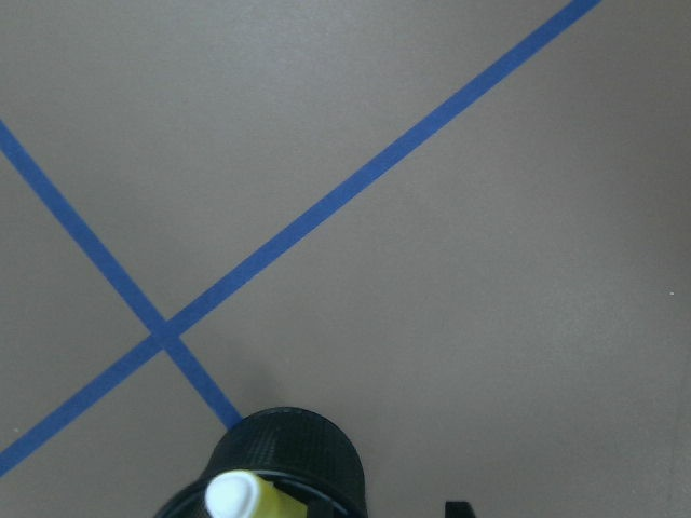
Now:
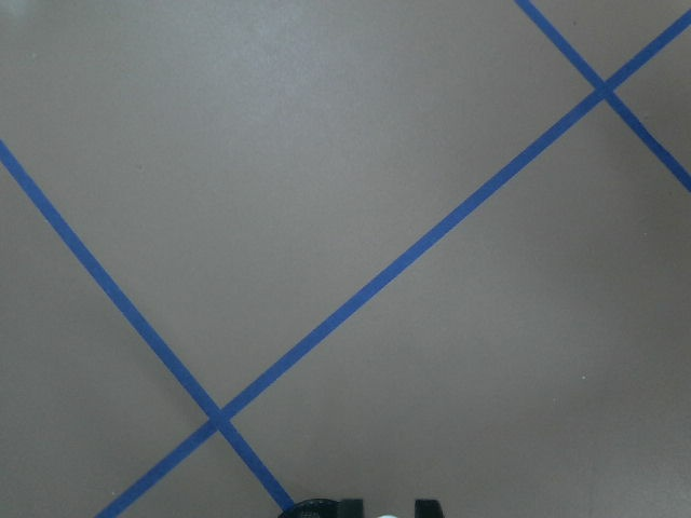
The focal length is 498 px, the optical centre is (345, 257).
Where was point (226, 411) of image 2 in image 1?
[174, 324]
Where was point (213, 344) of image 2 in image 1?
[158, 232]
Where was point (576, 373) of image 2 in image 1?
[659, 288]
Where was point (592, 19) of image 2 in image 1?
out of view
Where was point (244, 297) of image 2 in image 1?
[203, 167]
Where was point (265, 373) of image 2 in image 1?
[230, 274]
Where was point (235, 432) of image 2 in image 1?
[186, 351]
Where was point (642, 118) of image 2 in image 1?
out of view
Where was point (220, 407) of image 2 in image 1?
[167, 318]
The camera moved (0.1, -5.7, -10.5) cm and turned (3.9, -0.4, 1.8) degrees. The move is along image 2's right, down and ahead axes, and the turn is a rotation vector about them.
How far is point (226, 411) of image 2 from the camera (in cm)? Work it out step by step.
Match in image 1: (174, 324)
Lens distortion: small
With the camera's turn undone = (174, 324) rotated by (-3.9, 0.4, -1.8) degrees = (179, 364)
Shift in x = 179 − 226 = -47 px
Pixels from centre = 179 − 345 = -166 px
Depth = (focal length × move right − pixels from centre × move ahead) / shift = (498 × 0.1 − (-166) × (-10.5)) / (-47) = (49.8 − 1743) / (-47) = -1693.2 / (-47) = 36.0 cm
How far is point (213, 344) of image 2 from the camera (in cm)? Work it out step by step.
Match in image 1: (158, 232)
Lens distortion: small
With the camera's turn undone = (158, 232) rotated by (-3.9, 0.4, -1.8) degrees = (162, 272)
Shift in y = 272 − 344 = -72 px
Pixels from centre = 272 − 257 = 15 px
Depth = (focal length × move down − pixels from centre × move ahead) / shift = (498 × (-5.7) − 15 × (-10.5)) / (-72) = (-2838.6 − (-157.5)) / (-72) = -2681.1 / (-72) = 37.2 cm
